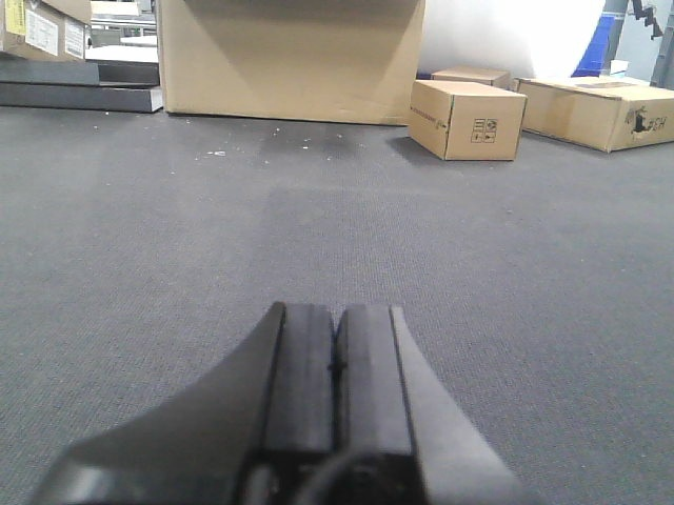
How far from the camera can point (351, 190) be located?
0.605 m

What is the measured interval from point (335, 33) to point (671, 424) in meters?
0.754

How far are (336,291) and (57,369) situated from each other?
190 millimetres

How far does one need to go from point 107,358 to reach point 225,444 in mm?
270

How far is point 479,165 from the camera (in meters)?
0.725

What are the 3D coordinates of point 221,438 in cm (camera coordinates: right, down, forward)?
(-1.3, 2.8, 6.9)

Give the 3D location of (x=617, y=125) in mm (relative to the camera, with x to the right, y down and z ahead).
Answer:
(461, -162, 825)

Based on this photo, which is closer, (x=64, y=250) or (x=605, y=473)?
(x=605, y=473)

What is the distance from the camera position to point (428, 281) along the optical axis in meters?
0.417

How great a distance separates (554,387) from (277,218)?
11.70 inches

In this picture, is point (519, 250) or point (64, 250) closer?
point (64, 250)

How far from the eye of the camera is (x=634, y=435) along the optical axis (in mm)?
276

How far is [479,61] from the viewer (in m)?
1.042

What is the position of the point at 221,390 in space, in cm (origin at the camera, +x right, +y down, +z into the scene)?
(-1.6, 2.5, 8.1)

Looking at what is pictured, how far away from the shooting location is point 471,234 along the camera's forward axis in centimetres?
50.8

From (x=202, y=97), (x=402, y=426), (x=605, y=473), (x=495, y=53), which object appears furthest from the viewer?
(x=495, y=53)

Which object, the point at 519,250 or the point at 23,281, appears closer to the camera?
the point at 23,281

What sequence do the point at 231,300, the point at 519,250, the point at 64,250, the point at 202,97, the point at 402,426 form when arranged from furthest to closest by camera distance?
the point at 202,97 > the point at 519,250 > the point at 64,250 > the point at 231,300 > the point at 402,426

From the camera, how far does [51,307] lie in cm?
35.3

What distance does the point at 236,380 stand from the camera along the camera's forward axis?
8.5cm

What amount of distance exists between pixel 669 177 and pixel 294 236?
567mm

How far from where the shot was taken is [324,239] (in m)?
0.480

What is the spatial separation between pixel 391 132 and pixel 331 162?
22.8cm
